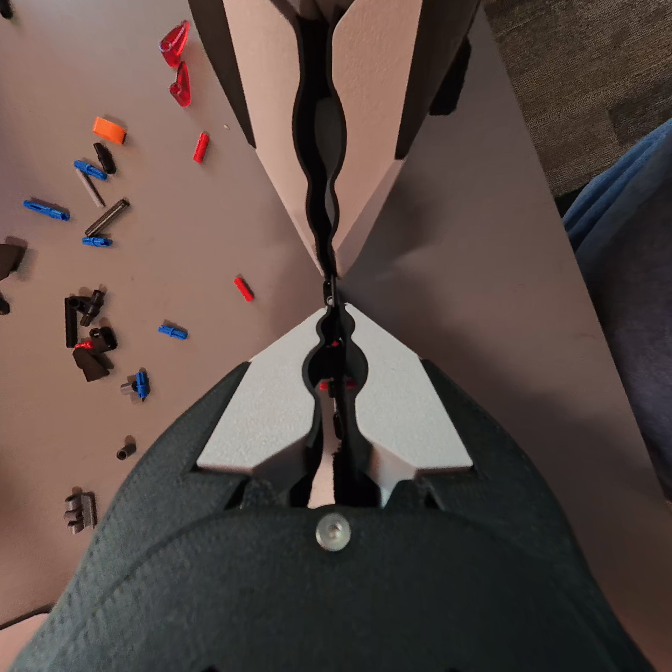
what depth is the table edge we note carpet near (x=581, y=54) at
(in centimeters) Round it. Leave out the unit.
103
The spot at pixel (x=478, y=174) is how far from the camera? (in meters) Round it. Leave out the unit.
0.16
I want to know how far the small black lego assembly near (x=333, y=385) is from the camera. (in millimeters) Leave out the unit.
148
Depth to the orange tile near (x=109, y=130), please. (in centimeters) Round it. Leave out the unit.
16
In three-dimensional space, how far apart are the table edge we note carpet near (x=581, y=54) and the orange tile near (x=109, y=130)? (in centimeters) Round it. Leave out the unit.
163
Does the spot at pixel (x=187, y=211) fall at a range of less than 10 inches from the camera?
Yep
